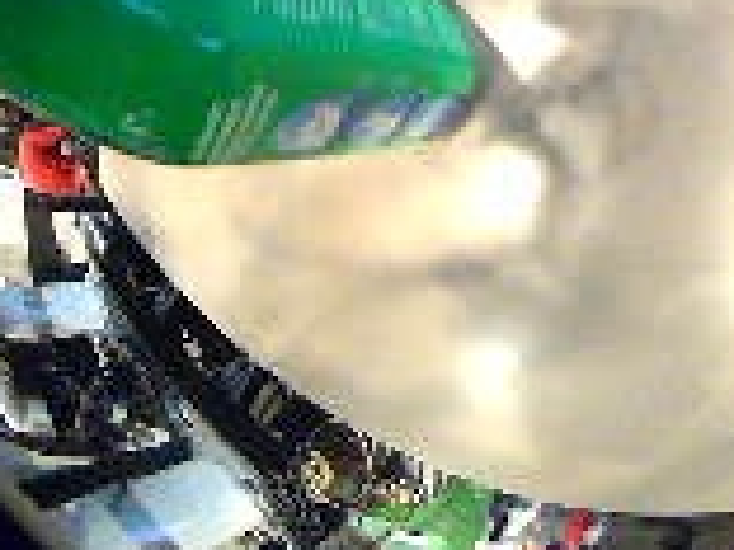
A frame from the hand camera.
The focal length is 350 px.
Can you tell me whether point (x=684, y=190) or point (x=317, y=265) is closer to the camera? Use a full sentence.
From the camera's viewpoint, the closer of point (x=684, y=190) and point (x=317, y=265) is point (x=684, y=190).
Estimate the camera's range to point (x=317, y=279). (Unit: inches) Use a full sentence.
Point (x=317, y=279) is at a depth of 10.6 in.
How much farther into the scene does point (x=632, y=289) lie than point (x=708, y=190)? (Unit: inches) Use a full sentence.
Taking point (x=708, y=190) as the reference, point (x=632, y=289) is farther away by 1.4 in.
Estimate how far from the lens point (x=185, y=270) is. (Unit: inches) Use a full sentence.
Point (x=185, y=270) appears at a camera distance of 17.0 in.
